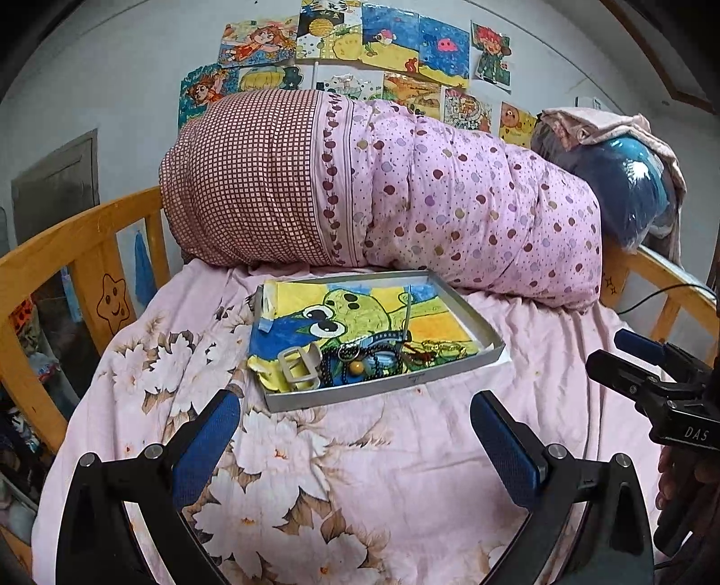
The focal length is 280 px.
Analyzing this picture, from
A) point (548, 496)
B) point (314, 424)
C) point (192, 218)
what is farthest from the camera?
point (192, 218)

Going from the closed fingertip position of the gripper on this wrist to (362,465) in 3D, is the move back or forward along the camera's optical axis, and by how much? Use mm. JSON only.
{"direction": "forward", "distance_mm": 112}

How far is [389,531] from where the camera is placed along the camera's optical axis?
7.14 inches

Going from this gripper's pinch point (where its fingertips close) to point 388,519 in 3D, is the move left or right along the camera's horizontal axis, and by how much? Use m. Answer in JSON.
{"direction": "right", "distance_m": 0.029}

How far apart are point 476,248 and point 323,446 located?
0.43m

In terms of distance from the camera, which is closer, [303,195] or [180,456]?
[180,456]

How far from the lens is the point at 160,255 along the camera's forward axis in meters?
0.49

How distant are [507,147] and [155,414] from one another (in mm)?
810

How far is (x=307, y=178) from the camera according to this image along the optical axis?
1.393 feet

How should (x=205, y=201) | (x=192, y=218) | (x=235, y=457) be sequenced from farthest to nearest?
(x=192, y=218)
(x=205, y=201)
(x=235, y=457)

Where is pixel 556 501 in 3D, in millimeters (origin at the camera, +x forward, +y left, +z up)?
(44, -51, -48)

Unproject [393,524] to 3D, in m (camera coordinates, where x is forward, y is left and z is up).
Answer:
(0.187, -0.033, -0.183)

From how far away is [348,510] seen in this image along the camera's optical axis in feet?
0.65

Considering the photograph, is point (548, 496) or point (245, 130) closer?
point (548, 496)

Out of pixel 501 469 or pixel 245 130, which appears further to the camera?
pixel 245 130

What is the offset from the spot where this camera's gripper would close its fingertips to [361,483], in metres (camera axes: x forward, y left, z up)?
(0.094, -0.006, -0.125)

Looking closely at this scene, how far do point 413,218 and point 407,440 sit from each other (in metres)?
0.37

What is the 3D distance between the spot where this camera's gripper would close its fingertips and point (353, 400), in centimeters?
20.1

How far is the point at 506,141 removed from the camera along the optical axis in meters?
1.00

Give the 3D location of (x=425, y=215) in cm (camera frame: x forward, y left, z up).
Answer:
(46.7, -12.6, 17.7)

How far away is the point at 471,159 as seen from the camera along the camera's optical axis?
436mm

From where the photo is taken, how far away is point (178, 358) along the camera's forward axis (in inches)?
12.56

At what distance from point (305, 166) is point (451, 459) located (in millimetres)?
473

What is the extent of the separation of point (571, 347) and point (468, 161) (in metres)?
0.41

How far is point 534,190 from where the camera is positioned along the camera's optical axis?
1.497ft

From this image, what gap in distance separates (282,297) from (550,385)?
0.46m

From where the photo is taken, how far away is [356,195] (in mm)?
444
